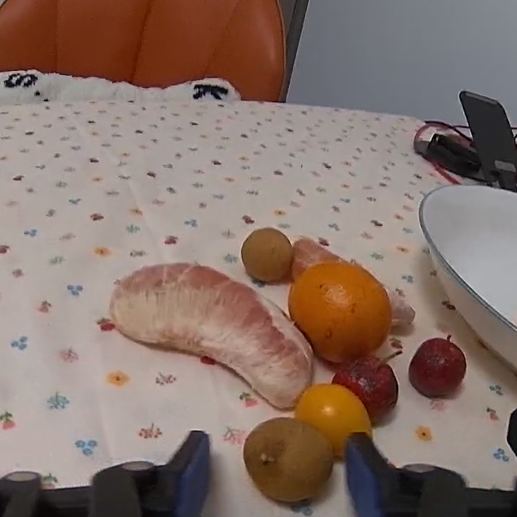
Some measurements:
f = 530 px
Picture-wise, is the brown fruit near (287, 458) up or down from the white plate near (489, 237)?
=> down
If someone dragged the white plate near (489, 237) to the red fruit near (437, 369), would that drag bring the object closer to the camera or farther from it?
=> closer
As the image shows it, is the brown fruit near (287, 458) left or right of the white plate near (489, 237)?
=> left
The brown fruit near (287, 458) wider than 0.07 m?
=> no
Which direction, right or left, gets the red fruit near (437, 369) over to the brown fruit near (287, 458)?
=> left
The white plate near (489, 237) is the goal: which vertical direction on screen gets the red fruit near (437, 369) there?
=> up
